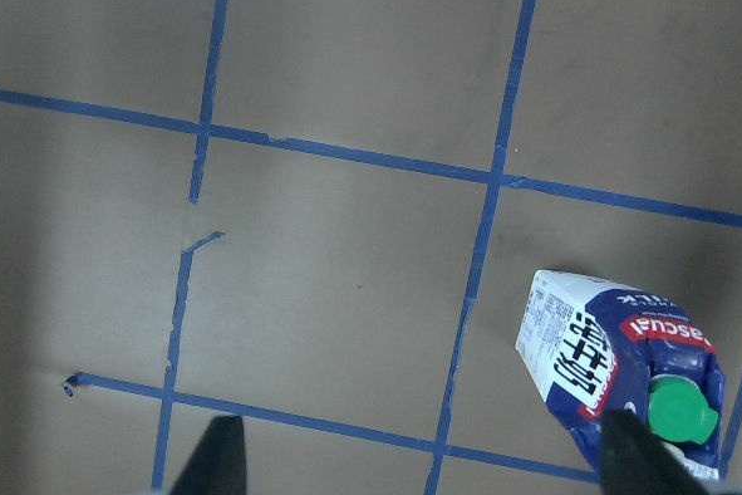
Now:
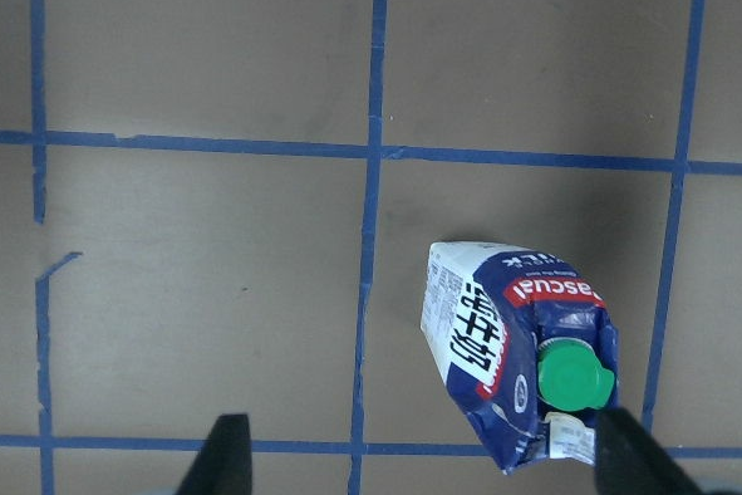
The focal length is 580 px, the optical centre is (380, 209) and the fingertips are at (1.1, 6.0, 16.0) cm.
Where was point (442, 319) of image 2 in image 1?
[546, 342]
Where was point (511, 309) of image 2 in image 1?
[628, 343]
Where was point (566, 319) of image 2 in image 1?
[678, 359]
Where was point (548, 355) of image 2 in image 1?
[658, 389]
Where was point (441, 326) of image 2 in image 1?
[544, 347]
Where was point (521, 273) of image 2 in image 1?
[637, 311]
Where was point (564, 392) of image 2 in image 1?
[669, 424]
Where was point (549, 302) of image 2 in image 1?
[662, 341]
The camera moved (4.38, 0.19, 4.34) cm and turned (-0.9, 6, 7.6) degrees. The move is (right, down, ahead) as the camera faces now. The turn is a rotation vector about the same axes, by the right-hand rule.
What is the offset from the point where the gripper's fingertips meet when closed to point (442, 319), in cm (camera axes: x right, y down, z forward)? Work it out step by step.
Same point in image 1: (546, 342)
Lens distortion: small
With the camera's turn undone = (546, 342) rotated by (0.9, -6, -7.6) degrees = (497, 311)
Parallax in x = 497 - 442 = 55 px
Pixels from centre = 497 - 380 = 117 px
Depth = (focal length * move right - pixels from centre * move ahead) / parallax = (580 * 4.38 - 117 * 4.34) / 55 = (2540.4 - 507.78) / 55 = 2032.62 / 55 = 37.0 cm
Right of the camera = (x - centre x) * depth / focal length = (442 - 380) * 37.0 / 580 = 4.0 cm
Down from the camera = (y - centre y) * depth / focal length = (319 - 209) * 37.0 / 580 = 7.0 cm
Offset = (right, down, depth) - fingertips = (4.0, 7.0, 37.0) - (1.1, 6.0, 16.0) = (2.9, 1.0, 21.0) cm
Is that point where the fingertips would close? no
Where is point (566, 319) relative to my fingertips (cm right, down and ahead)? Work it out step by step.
Same point in image 1: (678, 359)
Lens distortion: small
With the camera's turn undone = (678, 359) rotated by (0.9, -6, -7.6) degrees = (620, 308)
Parallax in x = 620 - 566 = 54 px
Pixels from centre = 620 - 380 = 240 px
Depth = (focal length * move right - pixels from centre * move ahead) / parallax = (580 * 4.38 - 240 * 4.34) / 54 = (2540.4 - 1041.6) / 54 = 1498.8 / 54 = 27.8 cm
Right of the camera = (x - centre x) * depth / focal length = (566 - 380) * 27.8 / 580 = 8.9 cm
Down from the camera = (y - centre y) * depth / focal length = (319 - 209) * 27.8 / 580 = 5.3 cm
Offset = (right, down, depth) - fingertips = (8.9, 5.3, 27.8) - (1.1, 6.0, 16.0) = (7.8, -0.7, 11.8) cm
Is that point where the fingertips would close? no
